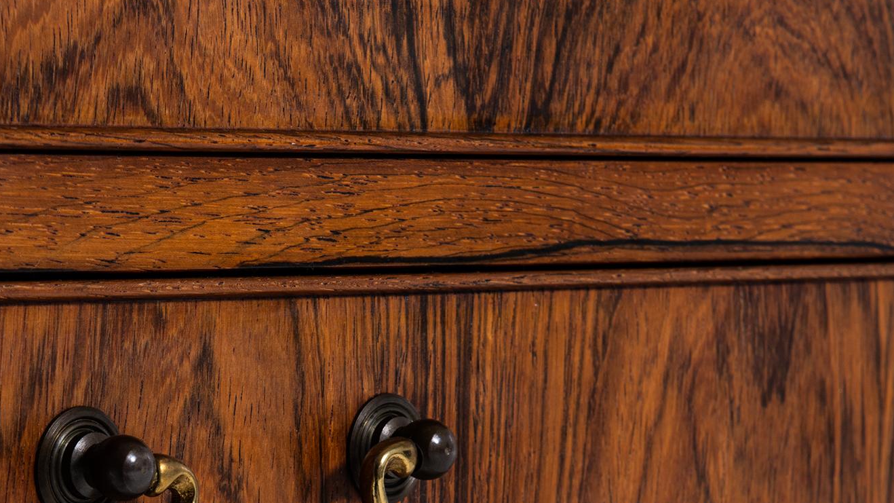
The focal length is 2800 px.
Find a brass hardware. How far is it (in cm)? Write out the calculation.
Pixel: (135, 474)
Endpoints: (41, 498), (439, 478)
Size in pixels = √((439 - 41)² + (498 - 478)²) = 399 px
Actual size ≈ 8.5 cm
Depth = focal length × actual size / size in pixels = 2800 × 8.5 / 399 = 59.6 cm
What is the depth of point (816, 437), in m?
0.70
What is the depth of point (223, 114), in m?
0.61
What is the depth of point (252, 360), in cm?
61.5
